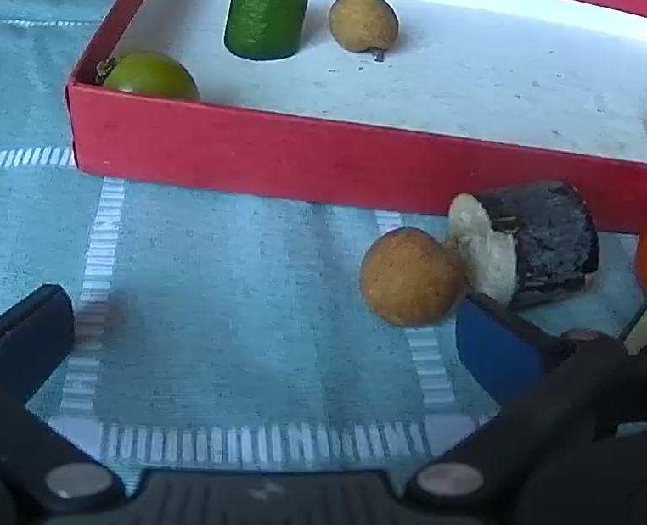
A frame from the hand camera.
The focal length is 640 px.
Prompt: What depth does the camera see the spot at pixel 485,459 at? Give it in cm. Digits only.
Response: 7

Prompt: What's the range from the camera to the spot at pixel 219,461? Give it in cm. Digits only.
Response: 14

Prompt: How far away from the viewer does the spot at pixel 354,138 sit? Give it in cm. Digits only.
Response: 18

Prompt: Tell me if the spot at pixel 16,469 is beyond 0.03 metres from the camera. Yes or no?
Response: yes

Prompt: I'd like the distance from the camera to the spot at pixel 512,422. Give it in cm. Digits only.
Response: 8

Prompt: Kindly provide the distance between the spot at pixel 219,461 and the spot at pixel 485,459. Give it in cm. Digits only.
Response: 8

